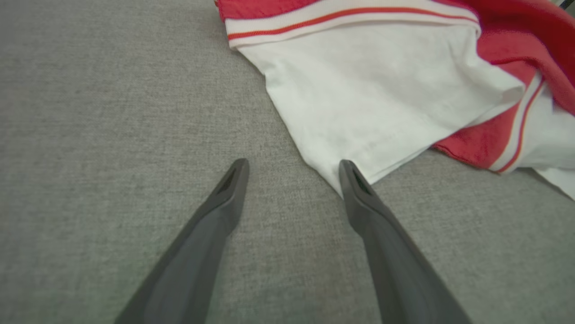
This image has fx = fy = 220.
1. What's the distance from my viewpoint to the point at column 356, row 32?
Approx. 5.1 in
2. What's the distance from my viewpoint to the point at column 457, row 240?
Approx. 4.0 in
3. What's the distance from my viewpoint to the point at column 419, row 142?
Approx. 4.4 in
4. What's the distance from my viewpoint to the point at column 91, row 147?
Approx. 3.6 in
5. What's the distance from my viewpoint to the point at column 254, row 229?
Approx. 3.4 in
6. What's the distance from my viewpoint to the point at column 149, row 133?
Approx. 3.9 in
